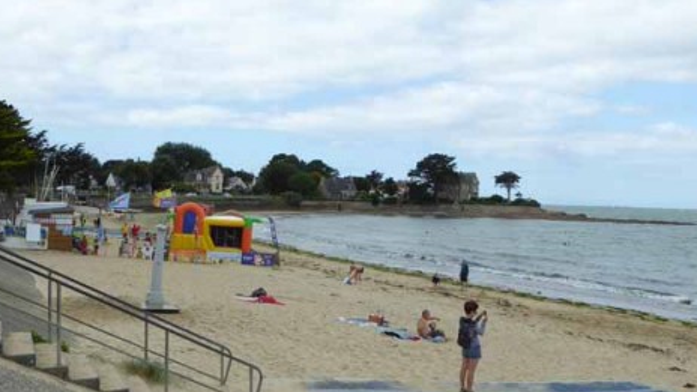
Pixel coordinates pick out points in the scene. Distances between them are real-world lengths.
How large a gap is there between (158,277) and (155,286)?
23cm

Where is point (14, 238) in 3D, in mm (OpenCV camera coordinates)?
(-12243, 1539, 27520)

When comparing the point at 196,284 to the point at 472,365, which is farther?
the point at 196,284

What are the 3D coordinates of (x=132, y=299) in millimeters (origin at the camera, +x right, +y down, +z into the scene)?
(-4616, 2219, 16122)

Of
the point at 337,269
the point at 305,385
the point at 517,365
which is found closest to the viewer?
the point at 305,385

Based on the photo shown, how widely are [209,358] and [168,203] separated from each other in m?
21.1

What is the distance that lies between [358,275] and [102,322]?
15571mm

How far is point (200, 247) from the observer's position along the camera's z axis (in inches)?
1133

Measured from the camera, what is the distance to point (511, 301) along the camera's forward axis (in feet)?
87.6

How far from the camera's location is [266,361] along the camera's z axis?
37.6 feet

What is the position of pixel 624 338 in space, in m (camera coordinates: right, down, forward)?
(6.84, 3.55, 19.03)

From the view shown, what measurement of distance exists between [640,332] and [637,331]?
0.28 meters

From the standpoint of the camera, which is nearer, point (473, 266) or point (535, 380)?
point (535, 380)

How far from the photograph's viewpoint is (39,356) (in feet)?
23.7

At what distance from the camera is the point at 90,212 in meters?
68.7

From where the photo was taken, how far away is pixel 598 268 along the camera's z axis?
158 feet

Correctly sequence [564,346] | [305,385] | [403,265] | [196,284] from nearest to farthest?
[305,385], [564,346], [196,284], [403,265]

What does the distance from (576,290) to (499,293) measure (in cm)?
646

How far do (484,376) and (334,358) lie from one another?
239cm

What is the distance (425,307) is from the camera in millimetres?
21551

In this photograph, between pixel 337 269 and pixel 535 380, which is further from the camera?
pixel 337 269

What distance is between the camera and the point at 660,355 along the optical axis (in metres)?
16.2

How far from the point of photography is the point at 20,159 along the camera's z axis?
3640 cm
